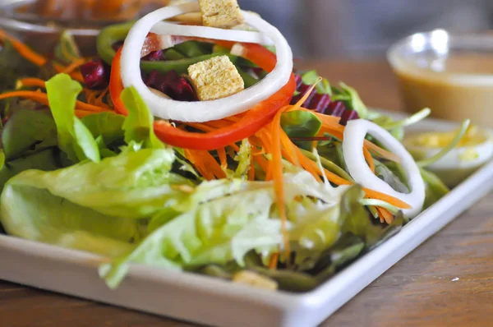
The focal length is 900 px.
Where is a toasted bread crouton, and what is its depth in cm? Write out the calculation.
Location: (215, 78)
Edge pixels: (188, 75), (242, 80)
Apparent span = √((242 − 188)² + (80 − 75)²) = 54 px
Real span ≈ 2.2 cm
Depth = focal length × real span ÷ apparent span = 900 × 2.2 ÷ 54 = 36.7 cm
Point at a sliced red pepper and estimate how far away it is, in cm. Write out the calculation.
Location: (219, 134)
Edge pixels: (116, 111), (290, 99)
Apparent span = √((290 − 116)² + (111 − 99)²) = 174 px
Real span ≈ 6.8 cm
Depth = focal length × real span ÷ apparent span = 900 × 6.8 ÷ 174 = 35.2 cm
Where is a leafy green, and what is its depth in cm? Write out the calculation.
Location: (227, 225)
Edge pixels: (102, 266), (343, 187)
Apparent span = √((343 − 102)² + (266 − 187)²) = 254 px
Real span ≈ 9.1 cm
Depth = focal length × real span ÷ apparent span = 900 × 9.1 ÷ 254 = 32.2 cm
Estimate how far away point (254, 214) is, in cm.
32.9
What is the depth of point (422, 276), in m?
0.354
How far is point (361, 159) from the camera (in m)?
0.363
